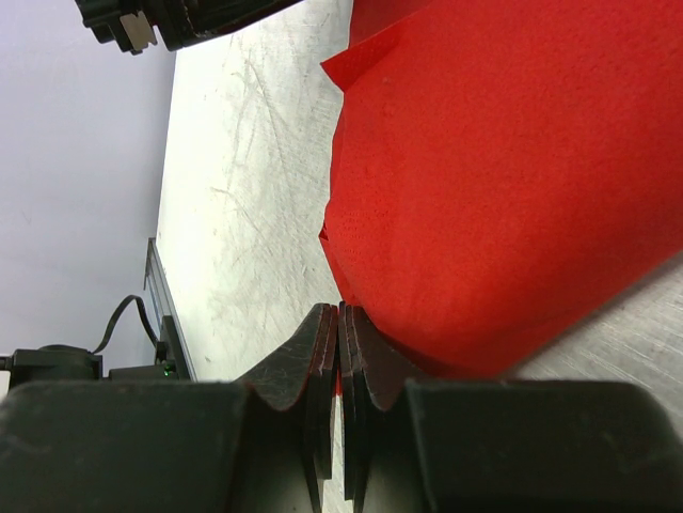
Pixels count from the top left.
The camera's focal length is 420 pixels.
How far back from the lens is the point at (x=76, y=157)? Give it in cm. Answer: Around 55.1 cm.
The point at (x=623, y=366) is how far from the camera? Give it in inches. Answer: The camera is 3.3 in from the point at (x=623, y=366).
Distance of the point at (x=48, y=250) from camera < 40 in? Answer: Yes
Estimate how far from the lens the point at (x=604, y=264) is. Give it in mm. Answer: It's about 78 mm away.
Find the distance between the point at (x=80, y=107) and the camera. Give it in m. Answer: About 0.529 m.
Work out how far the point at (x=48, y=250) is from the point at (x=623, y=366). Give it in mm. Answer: roughly 686 mm
